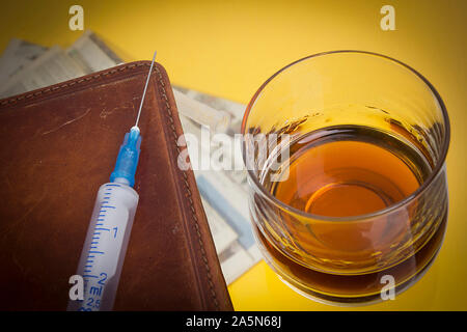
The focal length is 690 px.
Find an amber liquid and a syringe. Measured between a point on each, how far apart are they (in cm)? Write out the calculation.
Amber liquid: at (351, 193), depth ≈ 24.1 cm
Syringe: at (111, 227), depth ≈ 24.1 cm
Gap across the image ≈ 8.5 cm
Depth gap = 24.1 − 24.1 = 0.0 cm
Total distance = √(gap across the image² + depth gap²) = √(8.5² + 0.0²) = 8.5 cm
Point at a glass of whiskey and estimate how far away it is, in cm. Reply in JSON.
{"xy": [348, 175], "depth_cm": 24.5}
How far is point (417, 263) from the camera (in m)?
0.223
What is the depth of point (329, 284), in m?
0.222
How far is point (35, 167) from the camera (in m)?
0.265
